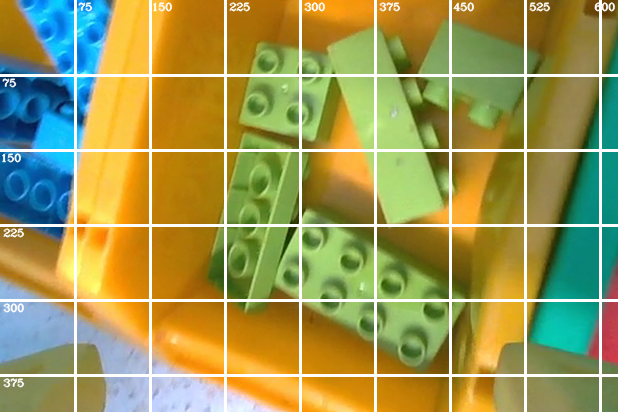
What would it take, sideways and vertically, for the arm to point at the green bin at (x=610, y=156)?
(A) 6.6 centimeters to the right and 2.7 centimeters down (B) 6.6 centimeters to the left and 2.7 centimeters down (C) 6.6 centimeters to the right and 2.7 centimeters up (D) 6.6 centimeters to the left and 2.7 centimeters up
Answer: C
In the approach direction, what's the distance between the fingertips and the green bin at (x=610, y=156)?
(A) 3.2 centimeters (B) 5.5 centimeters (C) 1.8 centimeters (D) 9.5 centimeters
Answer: A
